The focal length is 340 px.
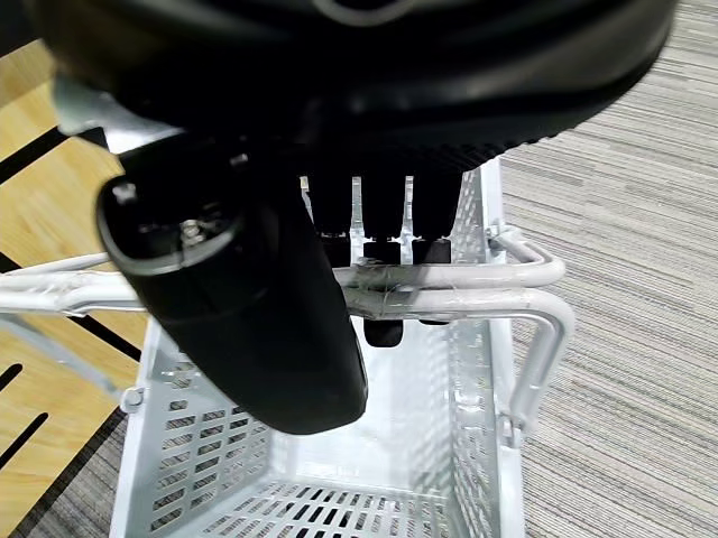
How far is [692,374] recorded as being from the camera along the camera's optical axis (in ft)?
1.943

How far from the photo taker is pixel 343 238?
0.132m

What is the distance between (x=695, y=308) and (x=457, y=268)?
0.847 m

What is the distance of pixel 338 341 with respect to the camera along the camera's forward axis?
0.078m

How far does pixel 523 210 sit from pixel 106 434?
994mm

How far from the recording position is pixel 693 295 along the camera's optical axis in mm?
681

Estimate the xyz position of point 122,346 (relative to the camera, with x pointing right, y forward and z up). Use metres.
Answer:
(-0.359, 0.525, -0.103)

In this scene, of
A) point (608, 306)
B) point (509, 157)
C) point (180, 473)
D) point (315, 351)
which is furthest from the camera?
point (509, 157)

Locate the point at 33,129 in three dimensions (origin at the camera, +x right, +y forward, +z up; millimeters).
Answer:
(-320, 334, 149)

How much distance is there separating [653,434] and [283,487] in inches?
23.31

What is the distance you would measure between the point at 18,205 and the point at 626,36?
493 millimetres

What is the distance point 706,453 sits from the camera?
0.522 metres

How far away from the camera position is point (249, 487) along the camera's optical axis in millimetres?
357

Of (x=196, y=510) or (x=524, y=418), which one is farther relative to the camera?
(x=196, y=510)

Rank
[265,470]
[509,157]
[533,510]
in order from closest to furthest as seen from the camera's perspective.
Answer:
[265,470]
[533,510]
[509,157]

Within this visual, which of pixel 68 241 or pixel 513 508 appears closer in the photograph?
pixel 513 508

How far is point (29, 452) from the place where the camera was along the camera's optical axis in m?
0.452

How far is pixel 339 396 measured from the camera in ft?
0.284

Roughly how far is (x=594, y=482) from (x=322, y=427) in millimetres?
628

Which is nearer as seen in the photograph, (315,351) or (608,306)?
(315,351)

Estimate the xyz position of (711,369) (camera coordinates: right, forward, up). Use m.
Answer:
(0.634, 0.593, -0.159)

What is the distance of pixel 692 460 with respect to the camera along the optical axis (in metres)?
0.520
